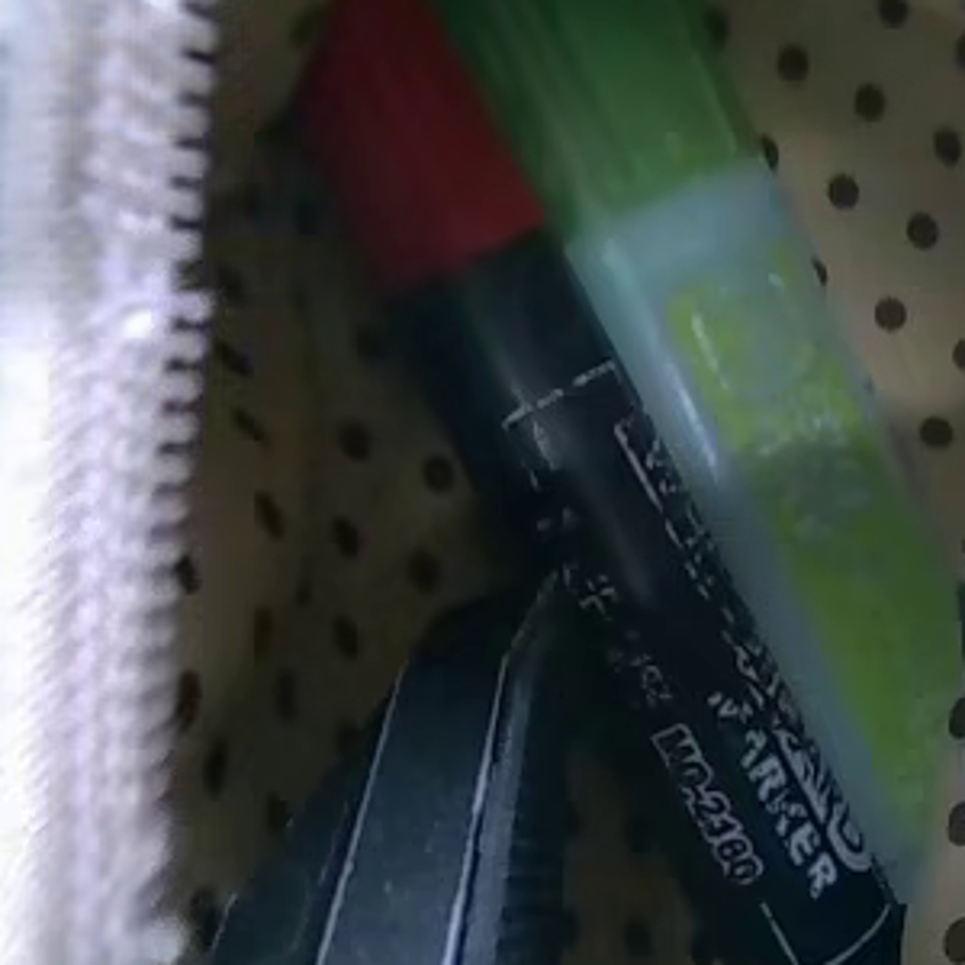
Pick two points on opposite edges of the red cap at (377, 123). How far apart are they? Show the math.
Actual size ≈ 1.5 cm
Endpoints: (315, 158), (467, 74)
Apparent size = √((467 − 315)² + (158 − 74)²) = 174 px
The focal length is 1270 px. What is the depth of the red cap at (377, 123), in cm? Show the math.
Depth = focal length × actual size ÷ apparent size = 1270 × 1.5 ÷ 174 = 10.9 cm
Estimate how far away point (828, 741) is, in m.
0.105
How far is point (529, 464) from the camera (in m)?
0.104
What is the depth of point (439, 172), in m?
0.105
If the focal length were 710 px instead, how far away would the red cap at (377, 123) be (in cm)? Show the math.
Depth = focal length × actual size ÷ apparent size = 710 × 1.5 ÷ 174 = 6.1 cm
